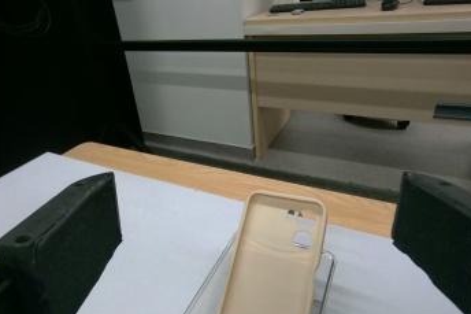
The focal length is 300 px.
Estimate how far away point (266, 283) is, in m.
0.270
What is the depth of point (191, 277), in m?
0.347
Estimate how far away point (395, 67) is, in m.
1.177
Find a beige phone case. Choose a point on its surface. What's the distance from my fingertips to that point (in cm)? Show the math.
Where the fingertips would meet: at (252, 181), depth ≈ 11.2 cm
Beige phone case: at (267, 302), depth ≈ 26.3 cm
Ahead = object depth - fingertip depth = 26.3 - 11.2 = 15.1 cm
Right of the fingertips ≈ 2.5 cm
Down from the fingertips ≈ 11.6 cm
Total distance = √(ahead² + right² + down²) = √(15.1² + 2.5² + 11.6²) = 19.2 cm
